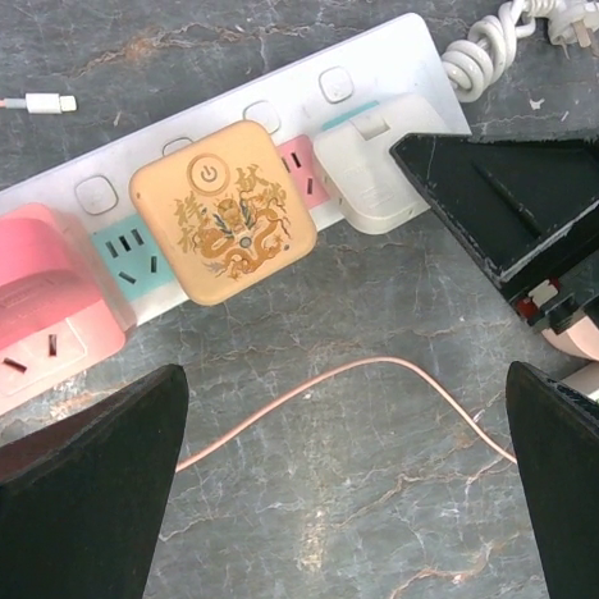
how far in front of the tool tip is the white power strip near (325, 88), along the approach 6.9 in more.
